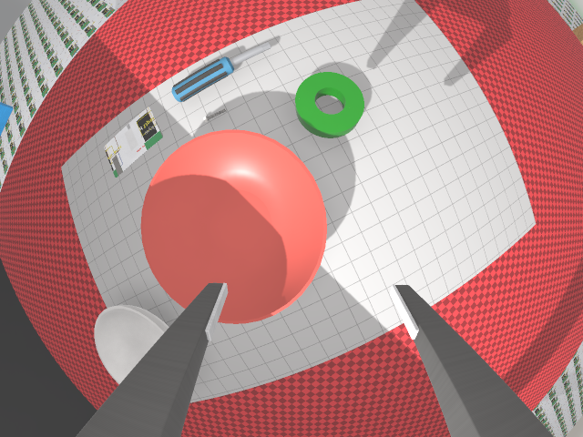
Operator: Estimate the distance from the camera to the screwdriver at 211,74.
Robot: 10 inches
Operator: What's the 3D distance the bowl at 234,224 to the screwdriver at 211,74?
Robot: 7 inches
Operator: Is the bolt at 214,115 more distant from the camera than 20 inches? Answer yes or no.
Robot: no
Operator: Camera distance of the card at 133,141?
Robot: 11 inches
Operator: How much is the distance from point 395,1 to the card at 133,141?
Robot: 16 inches
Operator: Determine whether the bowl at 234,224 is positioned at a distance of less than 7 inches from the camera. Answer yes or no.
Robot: no
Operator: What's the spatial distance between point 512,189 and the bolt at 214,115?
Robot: 15 inches
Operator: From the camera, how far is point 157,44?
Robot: 11 inches
